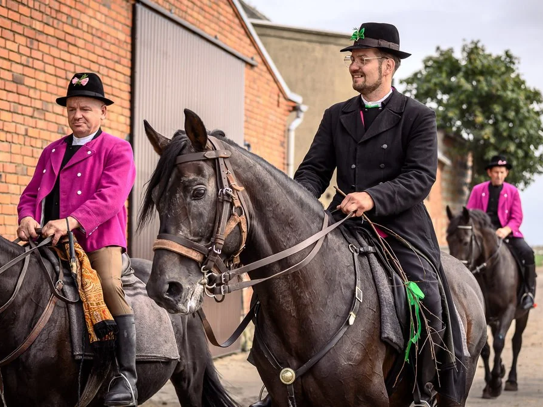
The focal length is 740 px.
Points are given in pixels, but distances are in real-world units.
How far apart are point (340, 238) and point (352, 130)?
0.65m

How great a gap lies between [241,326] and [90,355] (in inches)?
54.0

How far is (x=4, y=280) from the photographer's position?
4.44 metres

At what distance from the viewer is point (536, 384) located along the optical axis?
32.9 ft

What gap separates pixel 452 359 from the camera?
399 centimetres

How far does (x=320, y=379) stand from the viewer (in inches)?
138

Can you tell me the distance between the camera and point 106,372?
4.83 meters

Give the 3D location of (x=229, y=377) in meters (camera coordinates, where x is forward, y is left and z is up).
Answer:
(9.94, 0.56, -2.35)

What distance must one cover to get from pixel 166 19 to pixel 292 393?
6888 mm

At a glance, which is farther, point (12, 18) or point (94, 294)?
point (12, 18)

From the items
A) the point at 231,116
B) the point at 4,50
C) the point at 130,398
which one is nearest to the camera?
the point at 130,398

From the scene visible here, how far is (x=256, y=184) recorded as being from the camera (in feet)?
11.2

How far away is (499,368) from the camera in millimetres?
9065

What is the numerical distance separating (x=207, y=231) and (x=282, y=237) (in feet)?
1.58

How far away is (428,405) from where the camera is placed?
153 inches

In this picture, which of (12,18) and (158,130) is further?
(158,130)

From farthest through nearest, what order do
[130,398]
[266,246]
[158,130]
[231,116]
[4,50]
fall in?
[231,116] → [158,130] → [4,50] → [130,398] → [266,246]

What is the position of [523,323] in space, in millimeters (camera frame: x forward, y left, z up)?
(10503, -3641, -1736)

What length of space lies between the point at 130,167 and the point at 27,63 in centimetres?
269

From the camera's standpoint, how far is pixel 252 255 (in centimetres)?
348

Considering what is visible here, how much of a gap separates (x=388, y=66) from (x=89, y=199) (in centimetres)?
211

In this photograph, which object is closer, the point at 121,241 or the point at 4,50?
the point at 121,241

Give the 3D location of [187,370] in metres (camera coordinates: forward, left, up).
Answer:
(6.00, 0.68, -1.35)
